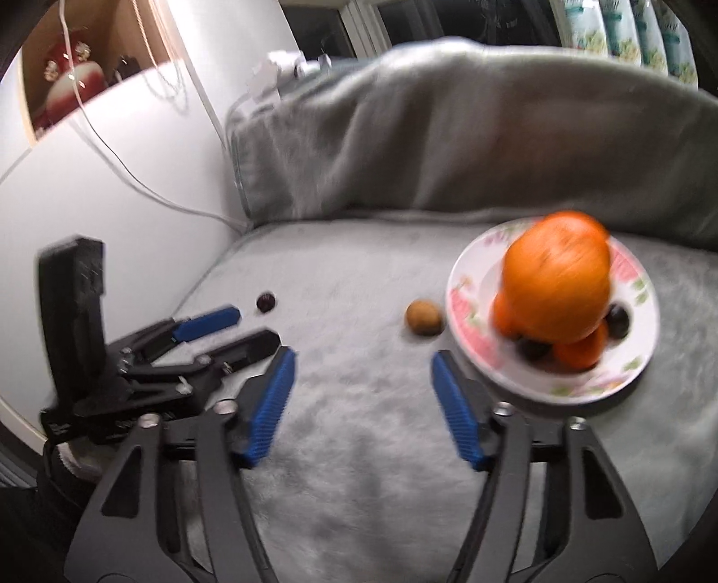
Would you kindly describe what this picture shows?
The picture shows a gripper with blue-tipped fingers over a grey cloth surface, with another black gripper on the left, a floral plate of orange and dark fruit on the right, and a small brown round item and a small dark one lying on the cloth.
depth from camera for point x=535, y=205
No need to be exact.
0.26m from the camera.
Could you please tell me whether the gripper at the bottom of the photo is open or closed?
The gripper is open, with a gap between its two fingers.
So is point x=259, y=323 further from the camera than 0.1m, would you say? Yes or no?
Yes
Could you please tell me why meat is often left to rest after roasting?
Resting helps the meat keep more of its juices when it is sliced.
